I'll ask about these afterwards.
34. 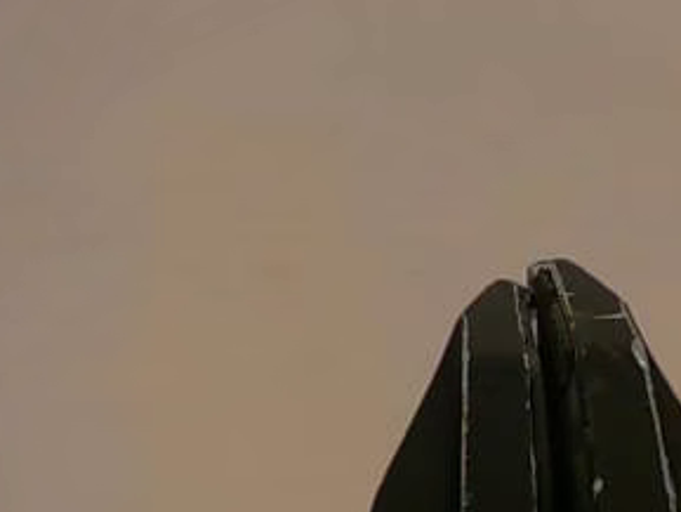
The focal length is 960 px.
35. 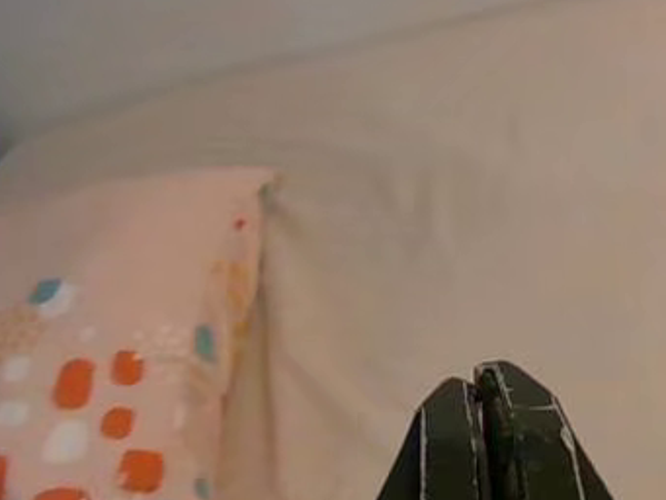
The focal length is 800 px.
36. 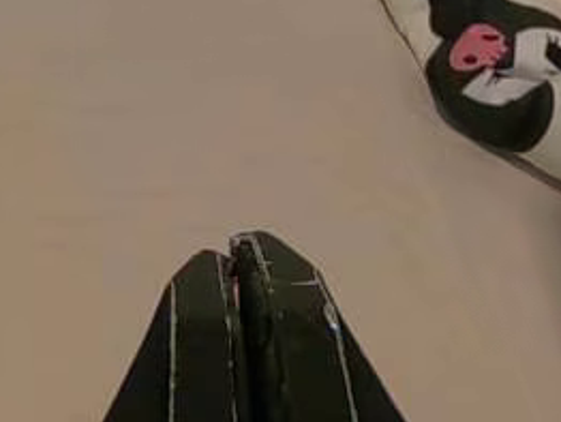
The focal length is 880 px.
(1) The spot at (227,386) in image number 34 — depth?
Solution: About 49.7 cm.
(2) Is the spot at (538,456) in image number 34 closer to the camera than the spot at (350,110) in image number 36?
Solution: Yes.
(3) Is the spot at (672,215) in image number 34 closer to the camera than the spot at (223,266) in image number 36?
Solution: No.
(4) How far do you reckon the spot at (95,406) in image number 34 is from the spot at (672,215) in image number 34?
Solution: About 32.9 cm.
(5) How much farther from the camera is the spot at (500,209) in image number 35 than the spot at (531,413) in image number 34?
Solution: 65.1 cm.
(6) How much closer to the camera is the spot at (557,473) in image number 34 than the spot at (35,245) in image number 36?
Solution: 44.1 cm.
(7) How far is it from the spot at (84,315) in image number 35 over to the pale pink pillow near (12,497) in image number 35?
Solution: About 14.0 cm.
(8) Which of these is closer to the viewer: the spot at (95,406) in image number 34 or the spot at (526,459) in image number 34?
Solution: The spot at (526,459) in image number 34.
